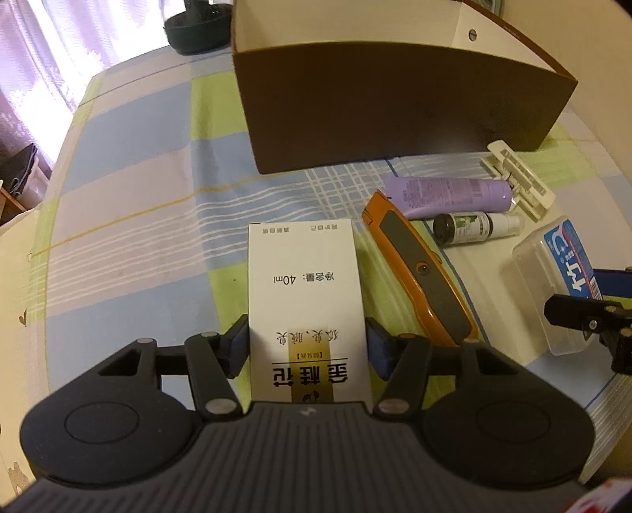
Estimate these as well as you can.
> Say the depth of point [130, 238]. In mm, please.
Approximately 221 millimetres.
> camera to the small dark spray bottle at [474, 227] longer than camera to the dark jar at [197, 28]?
Nope.
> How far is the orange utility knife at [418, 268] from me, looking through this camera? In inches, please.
Its depth is about 7.6 inches.
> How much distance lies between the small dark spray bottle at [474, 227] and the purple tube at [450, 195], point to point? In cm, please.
I'd say 3.4 centimetres.
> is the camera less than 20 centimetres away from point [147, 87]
Nope.
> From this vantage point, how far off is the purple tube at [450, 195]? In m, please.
0.216 metres or so.
